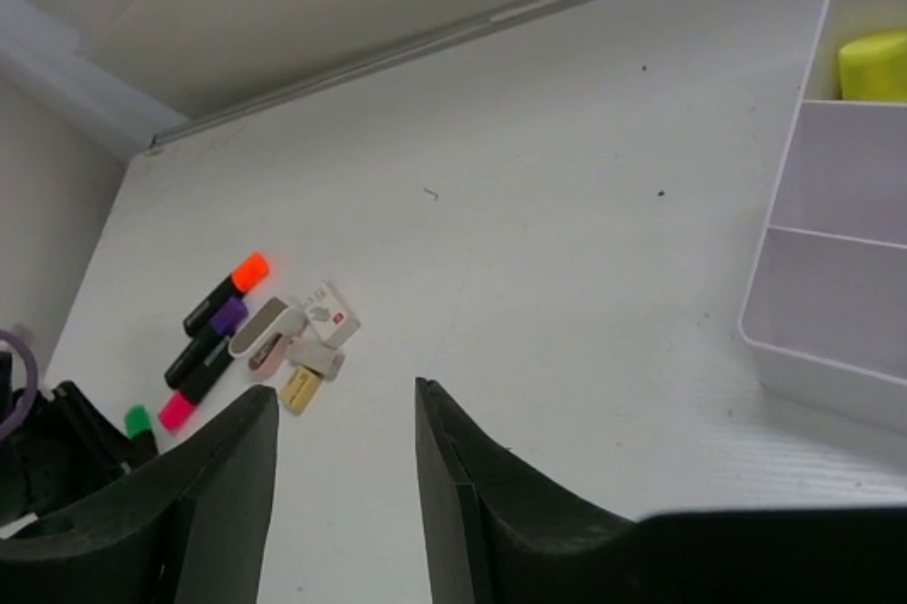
Depth-wise, along the approach, the white compartmented container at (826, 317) lies in front of the fingers by 0.122 m.
Depth-wise, along the approach, the yellow cap at (873, 62) lies in front of the fingers by 0.184 m.
Relative to the gripper, the white compartmented container is on the right.
With respect to the fingers, the yellow cap at (873, 62) is located on the right.
